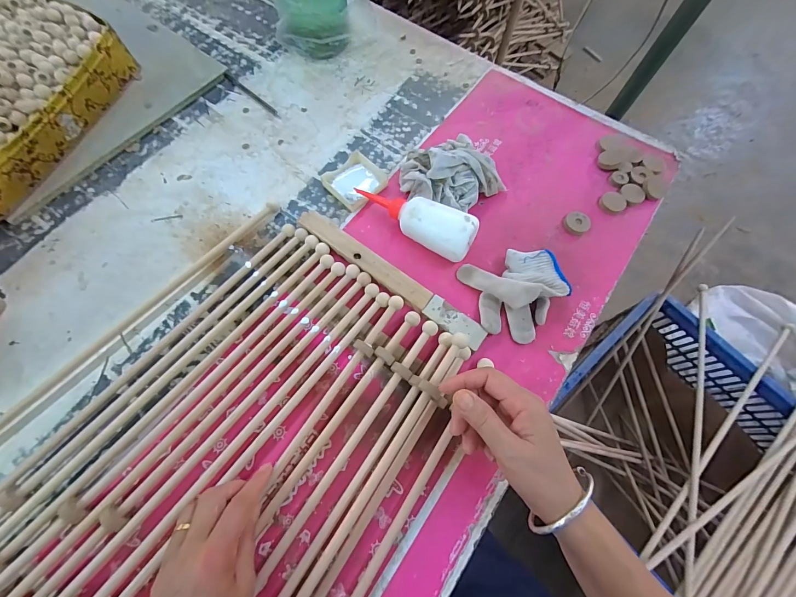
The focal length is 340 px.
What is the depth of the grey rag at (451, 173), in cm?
49.1
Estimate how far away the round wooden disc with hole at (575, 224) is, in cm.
49.7
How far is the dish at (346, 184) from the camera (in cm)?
51.3
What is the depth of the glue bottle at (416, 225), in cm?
46.3
